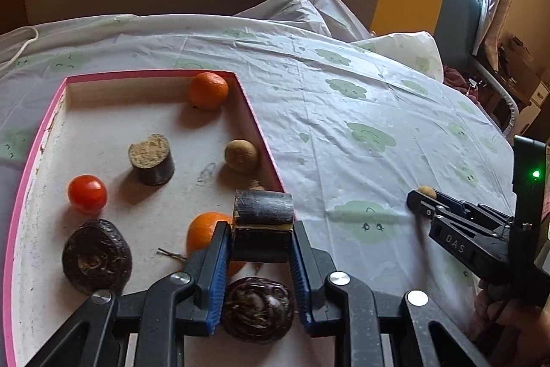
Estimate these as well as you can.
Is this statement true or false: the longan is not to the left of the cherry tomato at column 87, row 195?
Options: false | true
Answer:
true
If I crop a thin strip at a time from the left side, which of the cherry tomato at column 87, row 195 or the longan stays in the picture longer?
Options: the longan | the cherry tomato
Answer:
the longan
